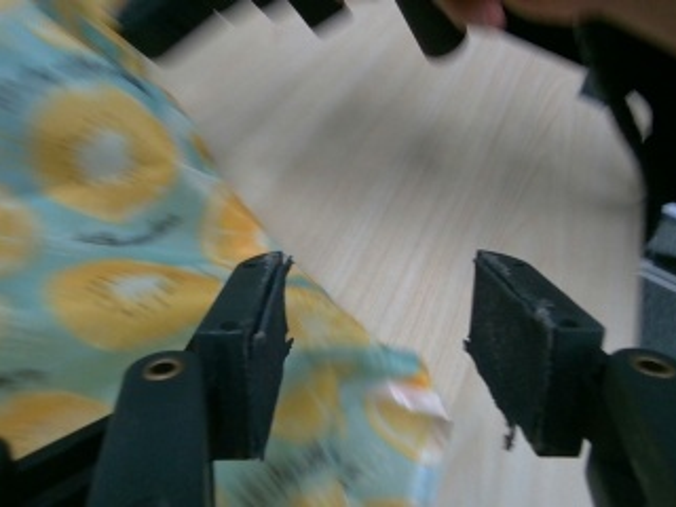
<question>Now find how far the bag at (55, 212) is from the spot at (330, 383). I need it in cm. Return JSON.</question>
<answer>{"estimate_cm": 13}</answer>
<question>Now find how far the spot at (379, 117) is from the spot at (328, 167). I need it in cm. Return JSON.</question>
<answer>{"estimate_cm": 6}</answer>
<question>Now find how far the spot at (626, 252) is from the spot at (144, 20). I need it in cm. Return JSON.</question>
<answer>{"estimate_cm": 27}</answer>
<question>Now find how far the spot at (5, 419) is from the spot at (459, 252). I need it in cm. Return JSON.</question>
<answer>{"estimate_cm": 20}</answer>
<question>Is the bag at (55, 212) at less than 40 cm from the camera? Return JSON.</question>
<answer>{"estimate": true}</answer>
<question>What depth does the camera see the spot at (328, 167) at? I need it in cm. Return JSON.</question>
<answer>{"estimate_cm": 25}</answer>
